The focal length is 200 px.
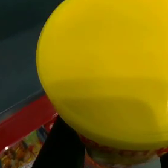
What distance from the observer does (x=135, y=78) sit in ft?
0.20

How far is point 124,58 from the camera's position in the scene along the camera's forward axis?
0.06 metres

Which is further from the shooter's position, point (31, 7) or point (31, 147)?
point (31, 147)

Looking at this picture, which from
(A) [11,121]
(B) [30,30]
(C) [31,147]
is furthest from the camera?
(C) [31,147]

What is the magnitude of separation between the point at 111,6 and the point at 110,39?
0.01 metres

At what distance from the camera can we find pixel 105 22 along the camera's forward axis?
68 mm

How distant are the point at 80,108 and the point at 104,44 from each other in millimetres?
23

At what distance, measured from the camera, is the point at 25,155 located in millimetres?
588

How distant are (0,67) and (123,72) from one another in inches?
11.36

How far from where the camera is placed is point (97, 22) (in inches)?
2.69

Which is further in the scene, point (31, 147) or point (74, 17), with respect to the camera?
point (31, 147)

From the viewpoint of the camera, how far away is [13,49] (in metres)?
0.34

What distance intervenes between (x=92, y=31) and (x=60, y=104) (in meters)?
0.03

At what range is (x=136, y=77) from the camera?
60 mm

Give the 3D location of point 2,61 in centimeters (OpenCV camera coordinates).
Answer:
(-12.5, -3.4, 32.3)

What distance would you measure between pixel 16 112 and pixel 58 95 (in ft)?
0.73

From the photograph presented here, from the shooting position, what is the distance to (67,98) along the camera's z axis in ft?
0.19

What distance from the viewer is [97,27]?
0.222 feet

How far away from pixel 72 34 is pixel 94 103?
2.5cm

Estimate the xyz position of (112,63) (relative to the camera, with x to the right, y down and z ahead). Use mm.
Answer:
(9, -6, 63)

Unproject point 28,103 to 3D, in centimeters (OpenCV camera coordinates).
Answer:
(-7.4, 2.6, 27.2)

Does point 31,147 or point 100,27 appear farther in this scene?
point 31,147

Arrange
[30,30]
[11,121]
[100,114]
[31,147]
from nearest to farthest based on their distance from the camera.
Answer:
[100,114]
[11,121]
[30,30]
[31,147]
